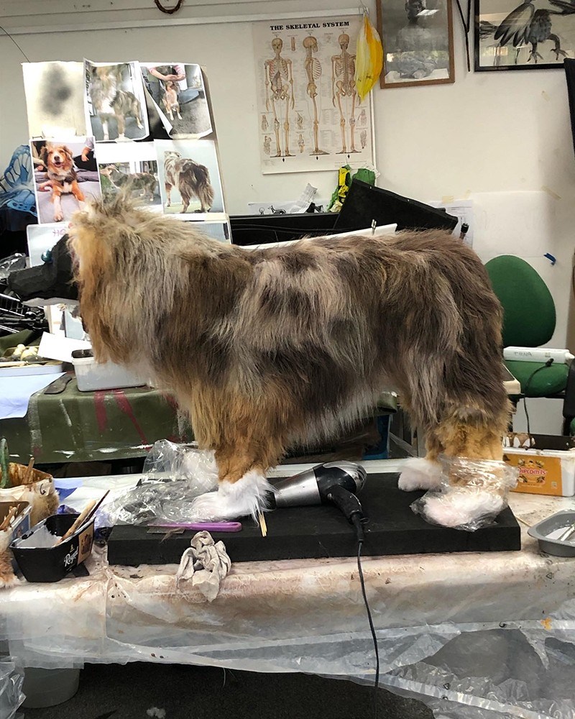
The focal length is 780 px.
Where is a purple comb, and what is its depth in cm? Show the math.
Pixel: (201, 526)
Edge pixels: (149, 525), (241, 527)
Apparent span = √((241 − 149)² + (527 − 525)²) = 92 px
Actual span ≈ 19.6 cm
Depth = focal length × actual span ÷ apparent span = 780 × 19.6 ÷ 92 = 166.2 cm
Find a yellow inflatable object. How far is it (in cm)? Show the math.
Pixel: (367, 59)
Edge pixels: (362, 101), (366, 15)
Apparent span = √((366 − 362)² + (101 − 15)²) = 86 px
Actual span ≈ 36.5 cm
Depth = focal length × actual span ÷ apparent span = 780 × 36.5 ÷ 86 = 331.0 cm
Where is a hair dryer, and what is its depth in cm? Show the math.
Pixel: (319, 484)
Edge pixels: (274, 497), (365, 471)
Apparent span = √((365 − 274)² + (497 − 471)²) = 95 px
Actual span ≈ 21.5 cm
Depth = focal length × actual span ÷ apparent span = 780 × 21.5 ÷ 95 = 176.5 cm
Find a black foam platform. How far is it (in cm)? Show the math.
Pixel: (323, 534)
Edge pixels: (108, 546), (516, 523)
Apparent span = √((516 − 108)² + (546 − 523)²) = 409 px
Actual span ≈ 86.5 cm
Depth = focal length × actual span ÷ apparent span = 780 × 86.5 ÷ 409 = 165.0 cm
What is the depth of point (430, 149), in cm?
351.3
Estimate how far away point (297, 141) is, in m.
3.474
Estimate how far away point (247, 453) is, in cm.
168.3
